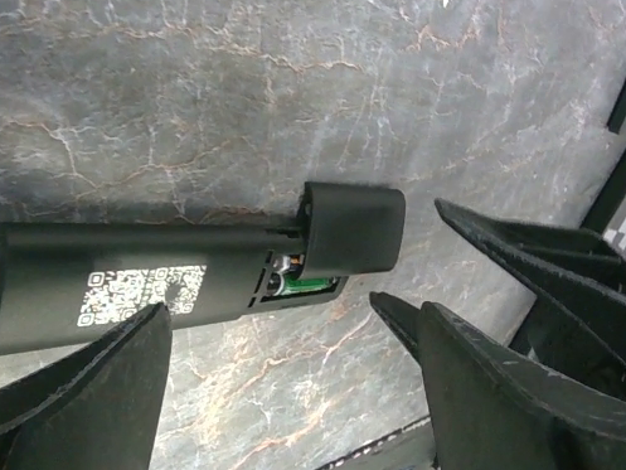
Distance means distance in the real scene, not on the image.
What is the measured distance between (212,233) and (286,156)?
43 mm

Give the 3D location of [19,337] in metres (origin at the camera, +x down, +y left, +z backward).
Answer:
(0.027, 0.079, -0.144)

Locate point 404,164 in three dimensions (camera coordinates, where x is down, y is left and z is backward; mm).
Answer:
(-33, -43, -256)

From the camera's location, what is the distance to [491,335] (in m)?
0.48

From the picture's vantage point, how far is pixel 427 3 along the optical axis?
0.21 m

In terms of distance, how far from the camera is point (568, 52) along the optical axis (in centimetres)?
31.4

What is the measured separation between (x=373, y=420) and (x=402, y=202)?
8.02 inches

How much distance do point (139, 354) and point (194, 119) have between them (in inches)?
3.11

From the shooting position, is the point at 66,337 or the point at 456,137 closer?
the point at 66,337

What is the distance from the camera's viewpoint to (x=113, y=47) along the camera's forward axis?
0.455 feet

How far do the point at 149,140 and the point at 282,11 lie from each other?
5.7 cm

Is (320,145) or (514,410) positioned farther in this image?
(320,145)

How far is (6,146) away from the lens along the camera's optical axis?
0.13 metres

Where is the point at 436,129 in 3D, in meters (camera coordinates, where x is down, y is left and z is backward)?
(-0.050, -0.058, -0.259)

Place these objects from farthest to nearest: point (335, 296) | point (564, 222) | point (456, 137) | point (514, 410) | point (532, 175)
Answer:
point (564, 222), point (532, 175), point (456, 137), point (335, 296), point (514, 410)

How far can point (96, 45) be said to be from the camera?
13.5 centimetres

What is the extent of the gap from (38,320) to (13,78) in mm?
63

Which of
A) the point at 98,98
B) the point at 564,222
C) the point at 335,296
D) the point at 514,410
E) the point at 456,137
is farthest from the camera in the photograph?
the point at 564,222

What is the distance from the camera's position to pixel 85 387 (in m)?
0.09

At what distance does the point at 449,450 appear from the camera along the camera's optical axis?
118 millimetres

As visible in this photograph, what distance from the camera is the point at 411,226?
28.8cm

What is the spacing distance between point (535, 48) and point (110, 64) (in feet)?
0.75
